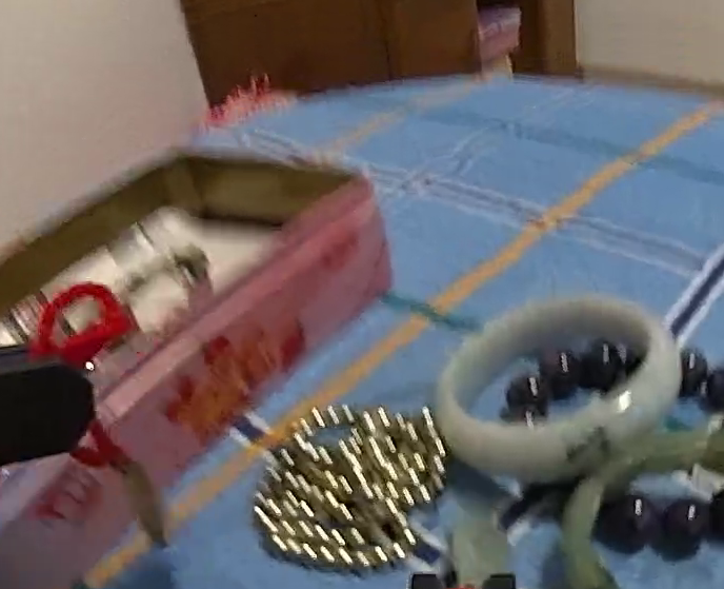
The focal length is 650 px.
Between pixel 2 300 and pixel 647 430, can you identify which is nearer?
pixel 647 430

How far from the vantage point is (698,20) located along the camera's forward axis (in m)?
1.817

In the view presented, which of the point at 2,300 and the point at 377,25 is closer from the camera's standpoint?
the point at 2,300

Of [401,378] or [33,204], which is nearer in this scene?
[401,378]

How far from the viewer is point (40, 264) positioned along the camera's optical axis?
292 mm

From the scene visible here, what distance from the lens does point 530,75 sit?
1.918 metres

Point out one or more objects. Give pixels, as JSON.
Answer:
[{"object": "gold bead chain", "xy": [359, 492]}, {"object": "pale jade bangle", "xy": [559, 387]}, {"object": "green bangle", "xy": [706, 545]}]

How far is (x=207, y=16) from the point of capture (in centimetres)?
139.2

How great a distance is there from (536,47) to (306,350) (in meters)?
1.885

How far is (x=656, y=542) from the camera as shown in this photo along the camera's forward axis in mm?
143

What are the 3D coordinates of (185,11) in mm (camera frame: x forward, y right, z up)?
(1410, -433, 692)

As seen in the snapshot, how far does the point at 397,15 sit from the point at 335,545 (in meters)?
1.174

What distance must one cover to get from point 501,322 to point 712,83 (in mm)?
2178

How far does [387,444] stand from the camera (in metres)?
0.179

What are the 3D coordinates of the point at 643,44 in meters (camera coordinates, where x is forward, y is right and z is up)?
(1.980, 0.923, 0.913)

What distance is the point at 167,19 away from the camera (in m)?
1.382

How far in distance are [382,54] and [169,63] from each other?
53.4 centimetres

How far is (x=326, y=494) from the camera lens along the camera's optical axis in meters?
0.172
